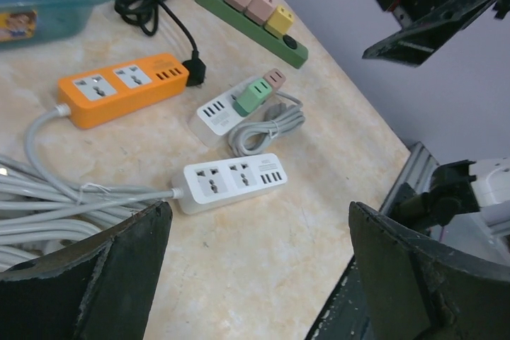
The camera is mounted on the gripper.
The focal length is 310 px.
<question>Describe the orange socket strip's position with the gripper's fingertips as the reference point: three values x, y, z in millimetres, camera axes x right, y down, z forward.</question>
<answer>(-168, -105, 187)</answer>
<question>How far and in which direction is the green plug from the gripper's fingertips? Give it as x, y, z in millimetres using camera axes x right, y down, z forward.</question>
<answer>(-11, -115, 268)</answer>
